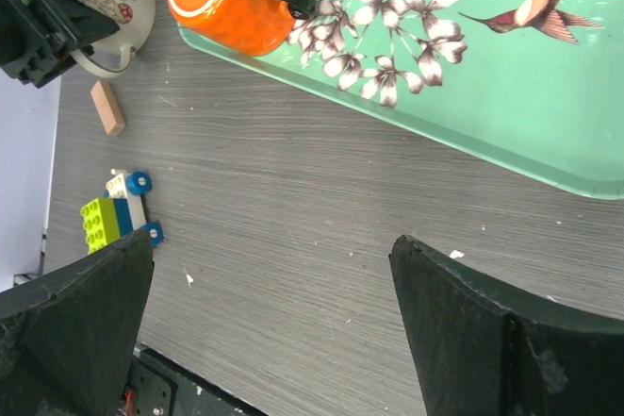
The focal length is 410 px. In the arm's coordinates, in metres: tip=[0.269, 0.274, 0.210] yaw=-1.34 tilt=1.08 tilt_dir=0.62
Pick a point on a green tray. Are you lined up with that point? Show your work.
Green tray: pixel (554, 107)
Going straight down, the gripper lands at: (423, 234)
Offset right in the picture ~ 0.087 m
Offset up in the picture ~ 0.082 m
Picture right, in the arm's axes = (cos(yaw), sin(yaw)) = (cos(-1.34), sin(-1.34)) = (0.229, -0.973)
Picture up, in the arm's axes = (-sin(yaw), cos(yaw)) = (0.973, 0.229)
Move = offset right * picture right + offset up * picture up = 0.087 * (0.229, -0.973) + 0.082 * (0.973, 0.229) = (0.100, -0.066) m
Target = tip + move = (0.269, 0.274) + (0.100, -0.066) = (0.369, 0.208) m
Length of the move = sqrt(0.100**2 + (-0.066)**2) = 0.120 m
Lined up (within 0.02 m)? 0.120 >= 0.02, so no
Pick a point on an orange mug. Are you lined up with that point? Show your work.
Orange mug: pixel (238, 1)
Going straight down, the gripper lands at: (423, 234)
Offset right in the picture ~ -0.112 m
Offset up in the picture ~ 0.183 m
Picture right, in the arm's axes = (cos(yaw), sin(yaw)) = (cos(-1.34), sin(-1.34)) = (0.229, -0.973)
Picture up, in the arm's axes = (-sin(yaw), cos(yaw)) = (0.973, 0.229)
Move = offset right * picture right + offset up * picture up = -0.112 * (0.229, -0.973) + 0.183 * (0.973, 0.229) = (0.152, 0.151) m
Target = tip + move = (0.269, 0.274) + (0.152, 0.151) = (0.421, 0.425) m
Length of the move = sqrt(0.152**2 + 0.151**2) = 0.214 m
Lined up (within 0.02 m)? 0.214 >= 0.02, so no
